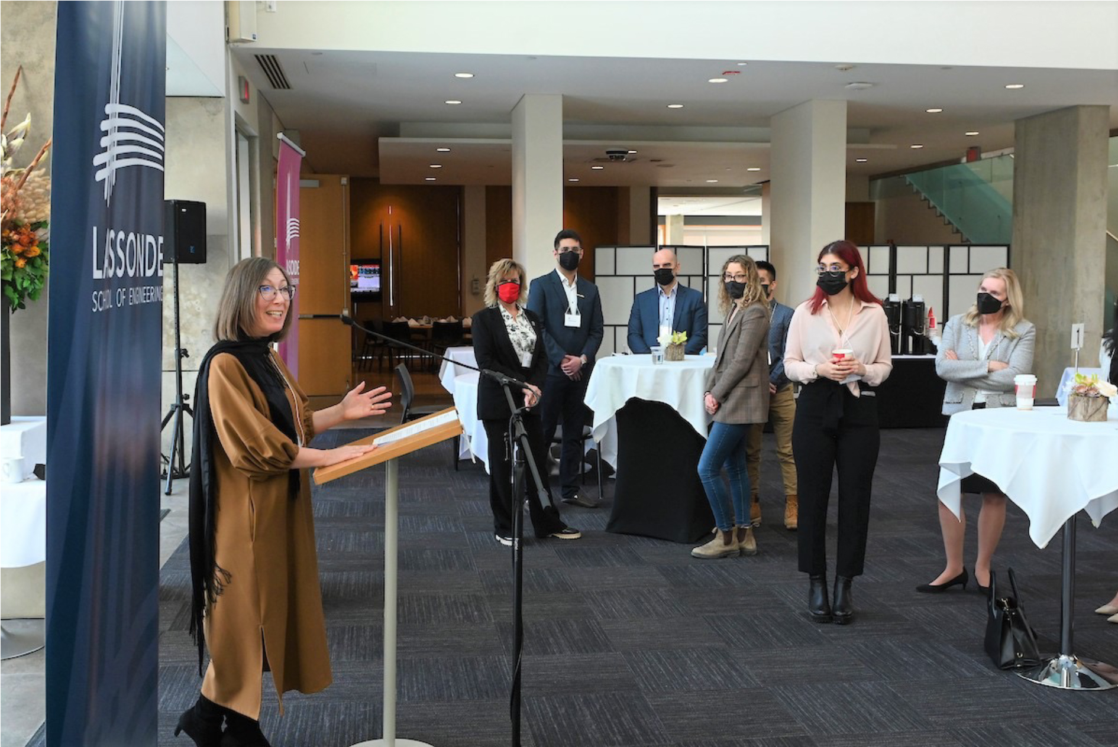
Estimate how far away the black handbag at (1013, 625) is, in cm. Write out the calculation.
Opposite edges: (993, 571), (1012, 669)
True size ≈ 37.6 cm
Size in pixels = √((1012 − 993)² + (669 − 571)²) = 100 px
Focal length ≈ 1070 px
Depth = focal length × true size ÷ size in pixels = 1070 × 37.6 ÷ 100 = 402.3 cm
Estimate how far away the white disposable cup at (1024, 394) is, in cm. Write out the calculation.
Opposite edges: (1025, 374), (1025, 409)
True size ≈ 14.8 cm
Size in pixels = 409 − 374 = 35 px
Depth = focal length × true size ÷ size in pixels = 1070 × 14.8 ÷ 35 = 452.5 cm
